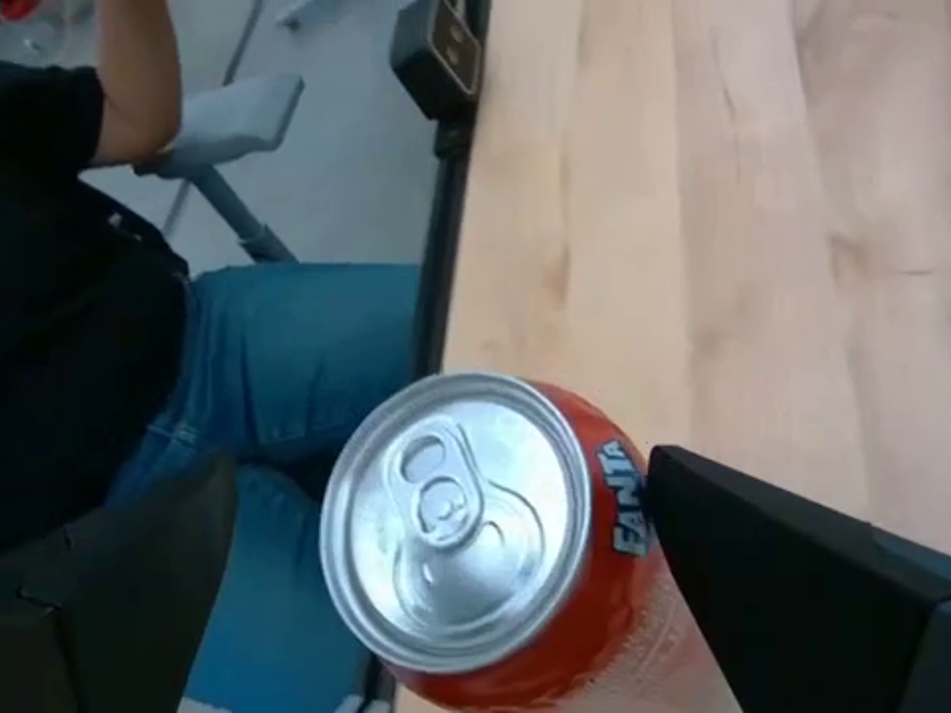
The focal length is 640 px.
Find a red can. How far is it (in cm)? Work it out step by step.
Pixel: (502, 591)
Opposite edges: (333, 597), (641, 508)
Span in the image = √((641 - 333)² + (597 - 508)²) = 321 px
Real span ≈ 5.5 cm
Depth = focal length · real span / span in the image = 640 · 5.5 / 321 = 11.0 cm
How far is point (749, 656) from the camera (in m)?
0.082
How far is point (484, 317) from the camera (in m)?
0.286
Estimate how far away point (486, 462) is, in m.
0.113
